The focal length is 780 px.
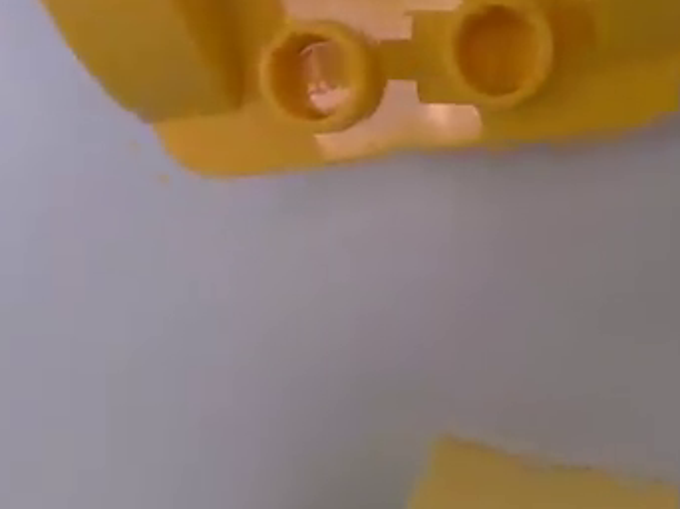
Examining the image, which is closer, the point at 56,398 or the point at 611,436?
the point at 611,436

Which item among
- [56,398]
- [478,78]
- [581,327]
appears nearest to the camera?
[478,78]

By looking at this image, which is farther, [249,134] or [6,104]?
[6,104]

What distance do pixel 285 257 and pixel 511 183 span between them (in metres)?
0.029

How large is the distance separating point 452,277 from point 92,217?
46mm

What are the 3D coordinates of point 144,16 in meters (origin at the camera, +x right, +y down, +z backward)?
(-0.016, -0.019, -0.069)

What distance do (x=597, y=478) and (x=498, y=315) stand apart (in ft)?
0.075

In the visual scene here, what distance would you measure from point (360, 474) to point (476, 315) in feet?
0.091

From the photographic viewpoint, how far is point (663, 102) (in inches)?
2.72

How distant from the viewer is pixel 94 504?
11.6 cm

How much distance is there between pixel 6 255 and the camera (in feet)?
0.360

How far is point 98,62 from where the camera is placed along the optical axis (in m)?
0.073

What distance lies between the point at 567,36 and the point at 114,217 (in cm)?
6.2

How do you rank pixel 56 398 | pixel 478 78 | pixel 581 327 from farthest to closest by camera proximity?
pixel 56 398 > pixel 581 327 > pixel 478 78

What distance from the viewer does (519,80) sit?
0.068 m

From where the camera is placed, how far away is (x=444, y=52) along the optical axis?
0.067 metres

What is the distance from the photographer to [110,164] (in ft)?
0.336

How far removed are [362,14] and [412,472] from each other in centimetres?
5.9

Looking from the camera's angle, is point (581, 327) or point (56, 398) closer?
point (581, 327)

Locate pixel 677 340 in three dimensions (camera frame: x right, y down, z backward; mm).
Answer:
(40, 10, -88)

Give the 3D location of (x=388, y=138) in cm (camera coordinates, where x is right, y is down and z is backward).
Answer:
(0.5, -1.1, -7.4)

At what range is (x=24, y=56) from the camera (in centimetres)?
10.2

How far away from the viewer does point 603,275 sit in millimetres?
88
